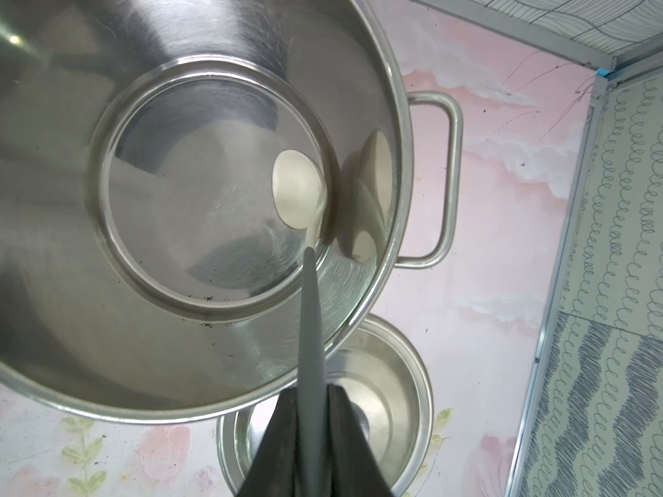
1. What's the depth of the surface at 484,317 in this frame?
around 38.8cm
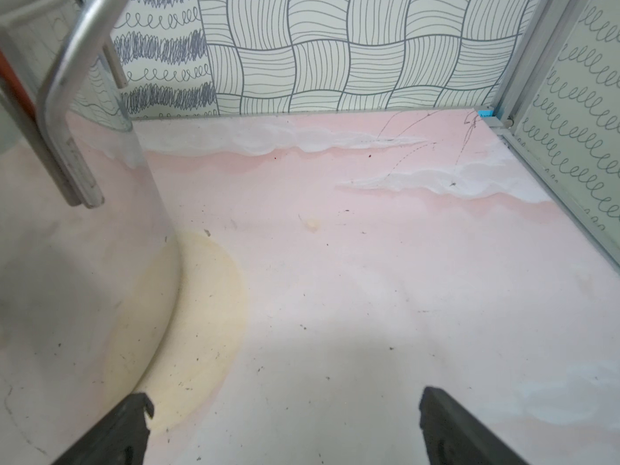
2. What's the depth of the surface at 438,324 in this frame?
around 20.4cm
